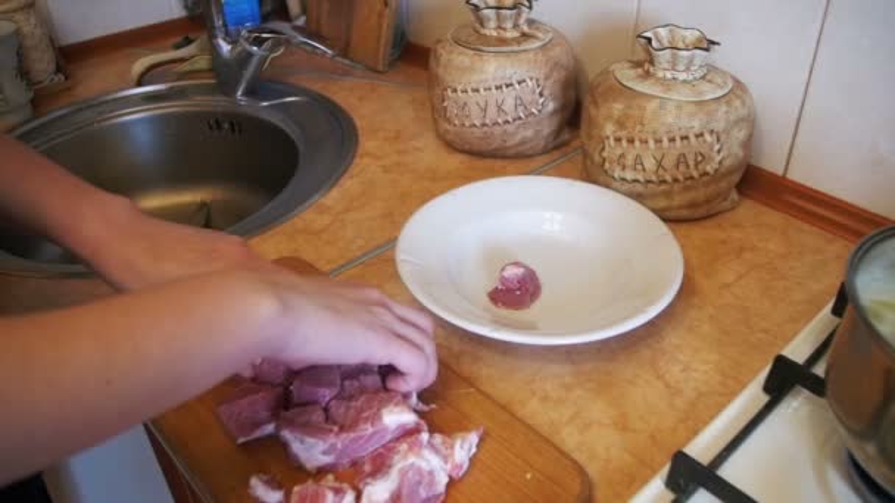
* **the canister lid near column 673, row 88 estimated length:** 3.9 in.
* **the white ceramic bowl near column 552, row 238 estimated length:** 9.3 in.
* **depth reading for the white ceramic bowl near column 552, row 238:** 32.9 in.
